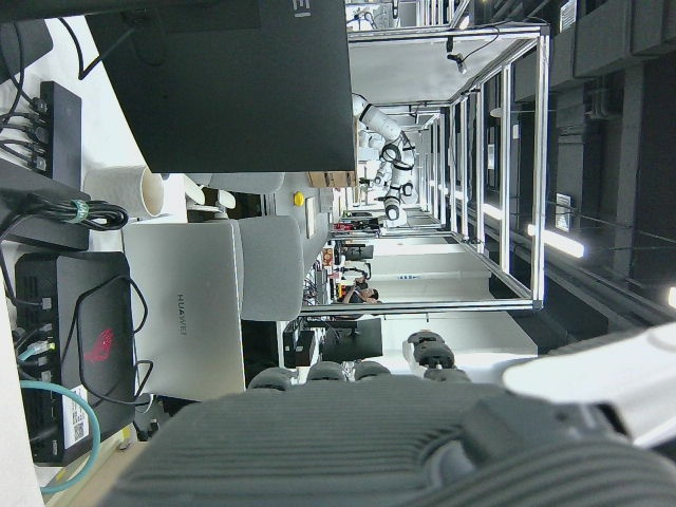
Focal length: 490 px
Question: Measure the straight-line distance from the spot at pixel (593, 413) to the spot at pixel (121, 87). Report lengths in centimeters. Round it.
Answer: roughly 73cm

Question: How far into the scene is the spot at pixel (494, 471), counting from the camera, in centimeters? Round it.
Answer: roughly 7cm

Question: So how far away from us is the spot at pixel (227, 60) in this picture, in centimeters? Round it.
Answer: roughly 62cm

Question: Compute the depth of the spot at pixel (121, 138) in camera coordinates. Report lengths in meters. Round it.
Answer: roughly 0.84m

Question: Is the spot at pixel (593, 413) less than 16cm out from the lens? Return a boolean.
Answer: true

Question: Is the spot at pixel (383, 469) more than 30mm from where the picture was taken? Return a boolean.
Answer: true

